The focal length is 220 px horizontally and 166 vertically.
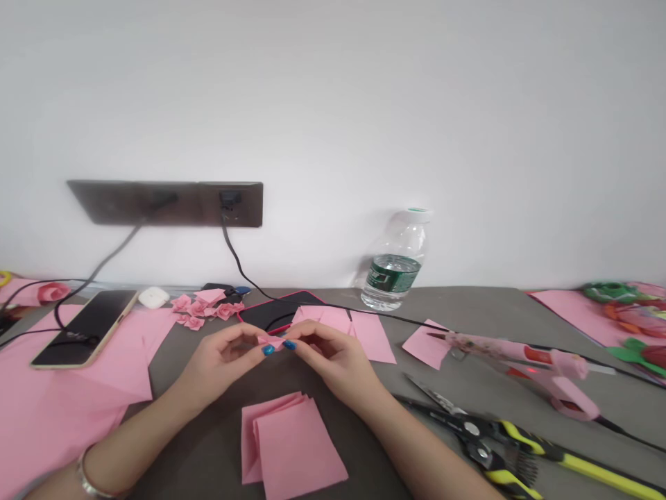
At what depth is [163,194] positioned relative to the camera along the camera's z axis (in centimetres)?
22.6

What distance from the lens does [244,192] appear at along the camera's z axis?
26.4 centimetres

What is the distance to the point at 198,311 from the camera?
1.015 feet

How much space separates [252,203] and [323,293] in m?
0.264

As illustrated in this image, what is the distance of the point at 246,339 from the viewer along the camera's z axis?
0.871ft

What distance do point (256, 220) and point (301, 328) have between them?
0.635 feet

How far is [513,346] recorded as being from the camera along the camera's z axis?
1.042ft

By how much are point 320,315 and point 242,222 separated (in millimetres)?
230

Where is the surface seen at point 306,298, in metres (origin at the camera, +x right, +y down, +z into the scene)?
(-0.053, 0.129, 0.442)

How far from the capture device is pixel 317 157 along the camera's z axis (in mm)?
1265

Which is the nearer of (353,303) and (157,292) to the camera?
(157,292)

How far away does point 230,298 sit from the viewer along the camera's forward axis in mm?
361

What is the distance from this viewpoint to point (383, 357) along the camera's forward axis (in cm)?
32.5

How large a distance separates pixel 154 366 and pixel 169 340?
44 mm

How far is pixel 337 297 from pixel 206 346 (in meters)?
0.266

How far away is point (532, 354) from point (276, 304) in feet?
1.134

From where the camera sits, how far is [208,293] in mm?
335

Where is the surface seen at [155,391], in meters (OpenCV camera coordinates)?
(-0.200, 0.223, 0.199)

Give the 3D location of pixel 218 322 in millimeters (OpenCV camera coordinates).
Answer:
(-178, 157, 309)
